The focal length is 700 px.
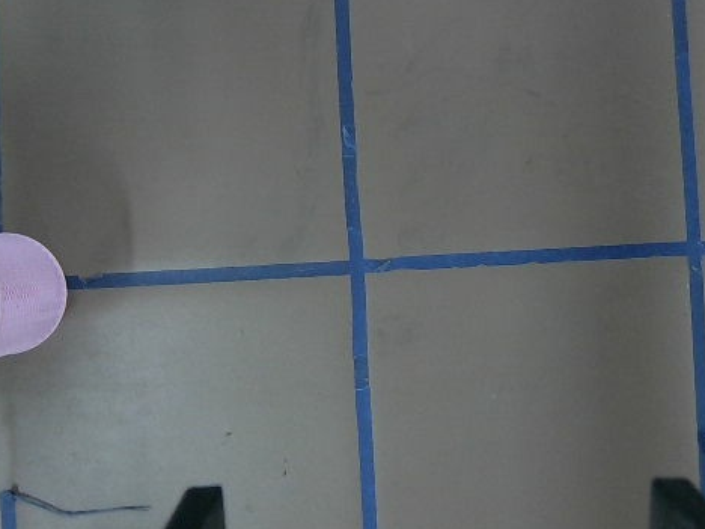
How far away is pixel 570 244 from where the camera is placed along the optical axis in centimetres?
48.0

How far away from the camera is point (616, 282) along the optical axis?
1.575 ft

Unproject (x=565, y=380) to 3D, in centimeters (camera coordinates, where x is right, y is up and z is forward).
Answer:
(14.8, -8.0, 48.2)

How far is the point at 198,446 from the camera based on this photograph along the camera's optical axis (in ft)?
1.598

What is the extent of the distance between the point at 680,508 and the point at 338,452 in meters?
0.373

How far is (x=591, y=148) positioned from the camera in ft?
1.571

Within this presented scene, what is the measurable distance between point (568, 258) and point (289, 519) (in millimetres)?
262

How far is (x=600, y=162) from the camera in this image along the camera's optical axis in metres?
0.479

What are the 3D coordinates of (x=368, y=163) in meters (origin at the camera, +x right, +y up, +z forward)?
(0.011, 0.070, 0.482)

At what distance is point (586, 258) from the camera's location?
1.575 ft

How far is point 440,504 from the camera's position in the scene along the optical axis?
19.09 inches

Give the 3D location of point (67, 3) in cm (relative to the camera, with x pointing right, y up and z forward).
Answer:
(-19.5, 17.9, 48.3)

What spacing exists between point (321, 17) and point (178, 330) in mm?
237

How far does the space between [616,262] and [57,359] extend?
38.9 centimetres

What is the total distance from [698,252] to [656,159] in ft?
0.234

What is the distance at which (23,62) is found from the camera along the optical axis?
0.484m

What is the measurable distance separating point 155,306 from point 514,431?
261 millimetres

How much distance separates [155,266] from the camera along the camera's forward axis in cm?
48.5
